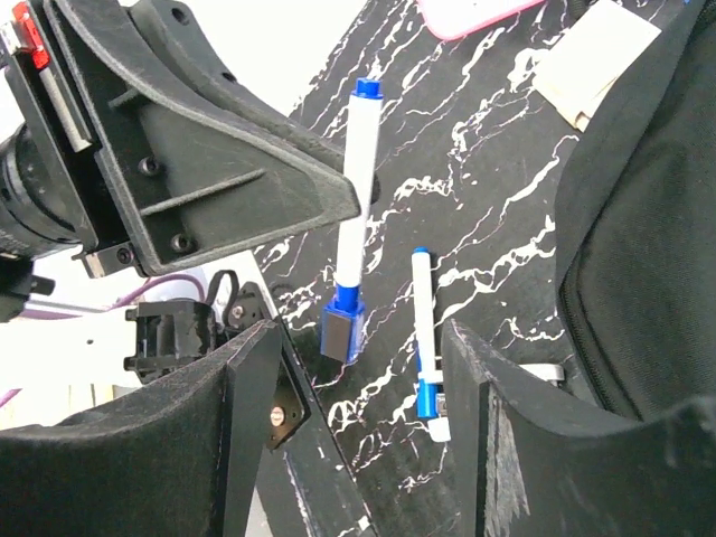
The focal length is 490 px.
- 3D dist the held marker at column 361, row 187 to the beige block at column 592, row 57: 292 millimeters
- 3D dist the spot at pixel column 310, row 420 to the spot at pixel column 437, row 289: 191 millimeters
- 3D dist the spot at pixel column 503, row 170 to the spot at pixel column 582, row 69: 93 millimeters
- 3D dist the spot at pixel column 366, row 422 to the spot at pixel column 84, row 402: 538 millimeters
- the beige block at column 592, row 57 vs the held marker at column 361, row 187 farther: The beige block
